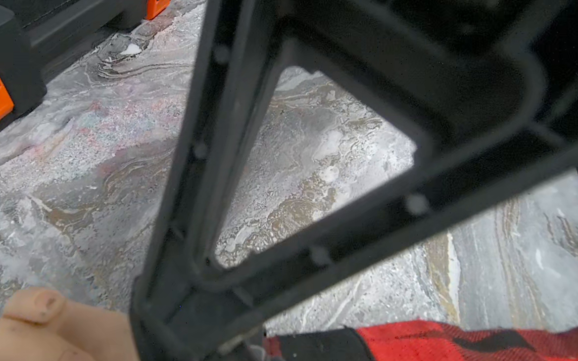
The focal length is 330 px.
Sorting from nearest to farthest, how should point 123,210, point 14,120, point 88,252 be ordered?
point 88,252, point 123,210, point 14,120

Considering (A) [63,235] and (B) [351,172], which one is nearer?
(A) [63,235]

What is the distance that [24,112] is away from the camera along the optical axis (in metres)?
0.231

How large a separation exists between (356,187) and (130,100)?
197 mm

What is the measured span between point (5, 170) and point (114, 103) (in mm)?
97

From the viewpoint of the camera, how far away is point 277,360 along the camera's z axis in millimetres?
91

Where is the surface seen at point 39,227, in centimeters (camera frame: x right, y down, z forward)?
(-15.6, 2.7, 18.1)

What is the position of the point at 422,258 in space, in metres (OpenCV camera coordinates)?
(0.079, 0.045, 0.222)

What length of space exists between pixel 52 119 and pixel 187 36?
0.550 ft

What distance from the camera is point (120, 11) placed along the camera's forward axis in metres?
0.303

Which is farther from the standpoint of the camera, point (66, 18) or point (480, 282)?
point (66, 18)

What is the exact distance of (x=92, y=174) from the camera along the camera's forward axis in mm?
214

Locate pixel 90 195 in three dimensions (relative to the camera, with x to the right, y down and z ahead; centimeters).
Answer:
(-13.4, 0.9, 20.4)

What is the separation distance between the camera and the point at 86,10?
0.868 ft

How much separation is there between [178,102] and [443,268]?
227 mm

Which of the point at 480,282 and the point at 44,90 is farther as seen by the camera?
the point at 44,90

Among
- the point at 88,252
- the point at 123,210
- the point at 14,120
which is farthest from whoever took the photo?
the point at 14,120

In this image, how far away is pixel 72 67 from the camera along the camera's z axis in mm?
286

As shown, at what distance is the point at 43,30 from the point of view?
0.232m

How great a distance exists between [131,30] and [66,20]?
0.322 ft

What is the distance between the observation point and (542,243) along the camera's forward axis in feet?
0.811

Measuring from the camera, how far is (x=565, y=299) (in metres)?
0.223

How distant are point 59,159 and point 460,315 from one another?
10.74 inches
